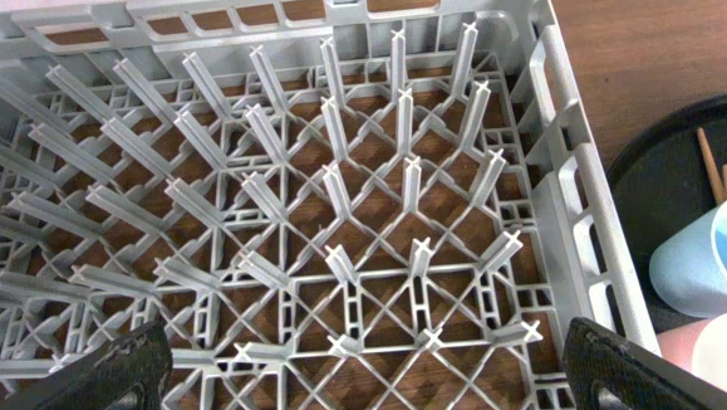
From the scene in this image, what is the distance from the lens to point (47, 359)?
31.2 centimetres

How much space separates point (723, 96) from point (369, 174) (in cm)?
30.9

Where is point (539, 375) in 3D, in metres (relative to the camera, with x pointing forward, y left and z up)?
(0.282, -0.123, -0.119)

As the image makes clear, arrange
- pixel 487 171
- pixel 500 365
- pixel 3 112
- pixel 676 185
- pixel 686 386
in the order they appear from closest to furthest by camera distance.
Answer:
pixel 686 386, pixel 487 171, pixel 500 365, pixel 676 185, pixel 3 112

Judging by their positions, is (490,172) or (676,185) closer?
(490,172)

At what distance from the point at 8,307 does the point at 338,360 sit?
0.869 feet

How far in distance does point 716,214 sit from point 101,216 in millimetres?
453

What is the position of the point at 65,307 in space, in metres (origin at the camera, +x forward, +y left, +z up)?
(0.331, 0.240, -0.082)

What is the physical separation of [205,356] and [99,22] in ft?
0.945

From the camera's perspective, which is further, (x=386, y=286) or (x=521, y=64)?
(x=521, y=64)

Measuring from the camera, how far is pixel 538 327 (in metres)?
0.296

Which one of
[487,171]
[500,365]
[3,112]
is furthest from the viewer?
[3,112]

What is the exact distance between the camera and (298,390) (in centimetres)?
29.4

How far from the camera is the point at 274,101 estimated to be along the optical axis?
362 mm

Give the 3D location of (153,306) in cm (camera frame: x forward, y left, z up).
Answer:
(32.2, 16.5, -7.9)

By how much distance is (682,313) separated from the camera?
0.297m

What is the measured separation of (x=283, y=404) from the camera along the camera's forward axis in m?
0.289

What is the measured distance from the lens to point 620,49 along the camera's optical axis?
39.1cm

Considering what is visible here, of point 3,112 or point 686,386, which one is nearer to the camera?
point 686,386

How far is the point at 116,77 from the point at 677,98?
0.533 meters

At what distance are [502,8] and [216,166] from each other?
0.915ft

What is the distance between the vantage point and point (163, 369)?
9.7cm

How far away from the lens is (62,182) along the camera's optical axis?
1.221ft
